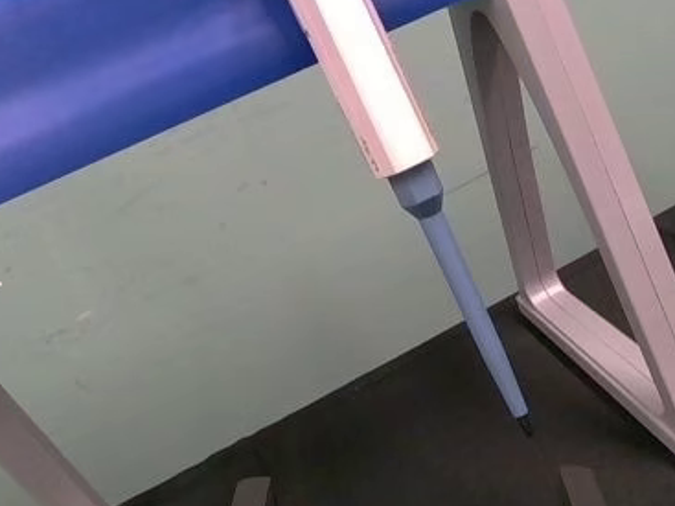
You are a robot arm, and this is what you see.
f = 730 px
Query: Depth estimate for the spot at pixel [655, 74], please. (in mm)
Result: about 717 mm
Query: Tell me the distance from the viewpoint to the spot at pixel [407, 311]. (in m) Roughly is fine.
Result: about 0.73 m
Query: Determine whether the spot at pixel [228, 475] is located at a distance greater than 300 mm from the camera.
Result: yes
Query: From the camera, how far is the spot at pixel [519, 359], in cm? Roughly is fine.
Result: about 37 cm
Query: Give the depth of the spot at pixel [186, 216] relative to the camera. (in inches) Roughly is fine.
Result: about 26 in
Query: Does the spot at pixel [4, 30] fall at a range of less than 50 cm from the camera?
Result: yes
